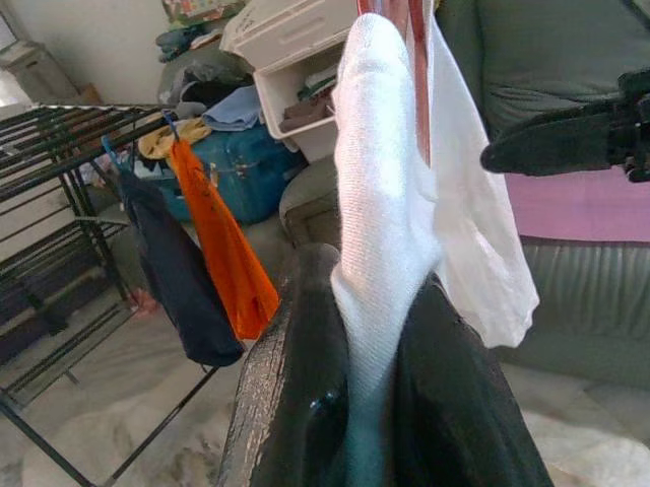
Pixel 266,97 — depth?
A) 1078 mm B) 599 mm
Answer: A) 1078 mm
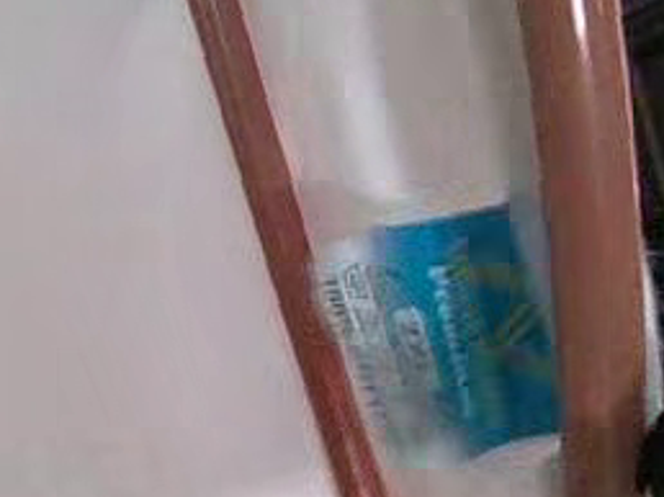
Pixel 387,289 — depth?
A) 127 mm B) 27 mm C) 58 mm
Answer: A) 127 mm
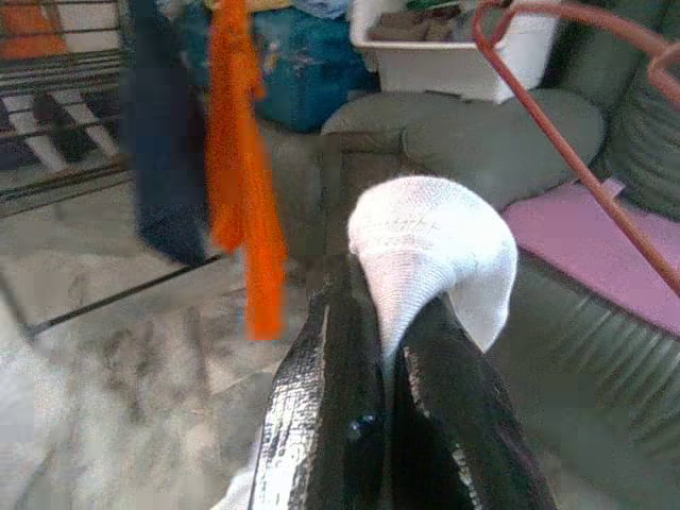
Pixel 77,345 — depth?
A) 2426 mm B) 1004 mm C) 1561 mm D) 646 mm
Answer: B) 1004 mm
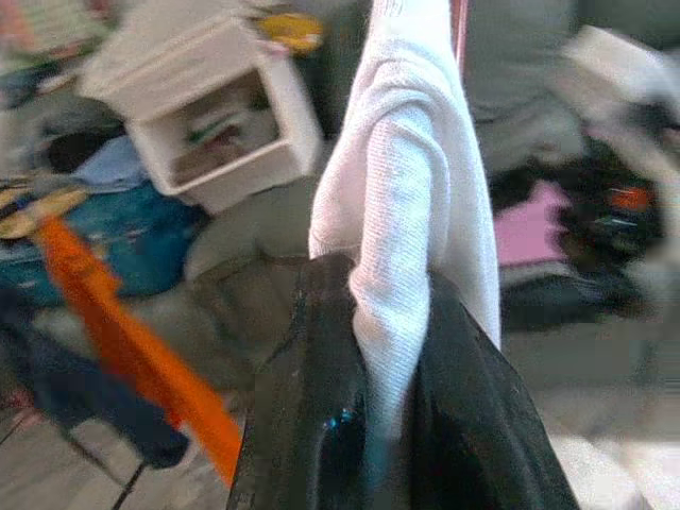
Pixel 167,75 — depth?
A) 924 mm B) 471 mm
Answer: A) 924 mm
